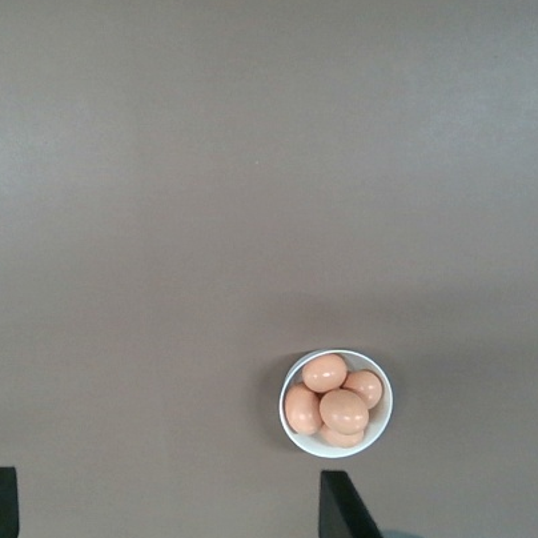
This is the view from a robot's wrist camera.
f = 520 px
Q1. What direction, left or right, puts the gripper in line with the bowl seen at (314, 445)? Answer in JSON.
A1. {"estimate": "right"}

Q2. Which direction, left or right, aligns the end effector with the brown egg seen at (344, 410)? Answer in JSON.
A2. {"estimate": "right"}

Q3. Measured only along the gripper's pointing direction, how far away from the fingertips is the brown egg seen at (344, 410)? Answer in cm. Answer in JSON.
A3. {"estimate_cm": 33.6}

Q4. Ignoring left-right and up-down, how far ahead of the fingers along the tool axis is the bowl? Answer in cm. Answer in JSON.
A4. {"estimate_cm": 36.7}

